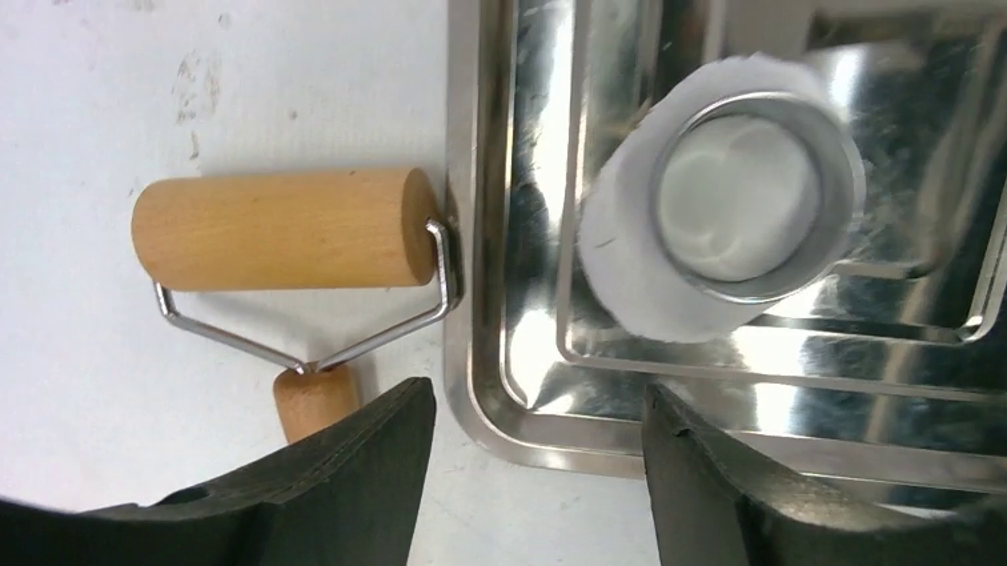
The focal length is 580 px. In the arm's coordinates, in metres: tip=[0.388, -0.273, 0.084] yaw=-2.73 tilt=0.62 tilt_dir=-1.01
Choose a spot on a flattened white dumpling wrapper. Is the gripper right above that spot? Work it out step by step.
Flattened white dumpling wrapper: at (644, 284)
Going straight down, the gripper lands at: (565, 318)
Offset right in the image ≈ 0.029 m
Offset up in the image ≈ 0.014 m
Image right, in the arm's axes = (cos(yaw), sin(yaw)) = (cos(-2.73), sin(-2.73)) = (-0.916, -0.400)
Image up, in the arm's axes = (-sin(yaw), cos(yaw)) = (0.400, -0.916)
Move = offset right * image right + offset up * image up = 0.029 * (-0.916, -0.400) + 0.014 * (0.400, -0.916) = (-0.021, -0.024) m
Target = tip + move = (0.388, -0.273) + (-0.021, -0.024) = (0.367, -0.297) m
Length of the move = sqrt((-0.021)^2 + (-0.024)^2) = 0.032 m
Lined up (within 0.02 m)? 0.032 >= 0.02, so no
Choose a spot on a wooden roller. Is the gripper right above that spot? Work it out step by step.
Wooden roller: at (281, 229)
Going straight down, the gripper lands at: (565, 318)
Offset right in the image ≈ -0.088 m
Offset up in the image ≈ 0.036 m
Image right, in the arm's axes = (cos(yaw), sin(yaw)) = (cos(-2.73), sin(-2.73)) = (-0.916, -0.400)
Image up, in the arm's axes = (-sin(yaw), cos(yaw)) = (0.400, -0.916)
Move = offset right * image right + offset up * image up = -0.088 * (-0.916, -0.400) + 0.036 * (0.400, -0.916) = (0.095, 0.002) m
Target = tip + move = (0.388, -0.273) + (0.095, 0.002) = (0.483, -0.271) m
Length of the move = sqrt(0.095^2 + 0.002^2) = 0.095 m
Lined up (within 0.02 m)? 0.095 >= 0.02, so no
